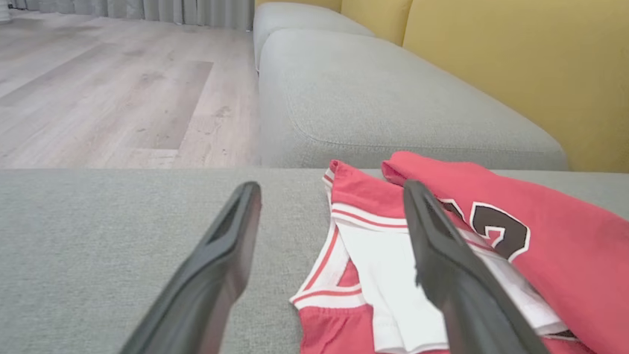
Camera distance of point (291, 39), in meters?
1.232 meters.
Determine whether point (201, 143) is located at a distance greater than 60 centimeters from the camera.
Yes.
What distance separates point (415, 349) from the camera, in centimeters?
20.1 centimeters.
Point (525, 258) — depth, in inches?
9.2 inches.
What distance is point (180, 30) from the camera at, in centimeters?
296.2 centimeters.
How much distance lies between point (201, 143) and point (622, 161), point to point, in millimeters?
1131 millimeters.
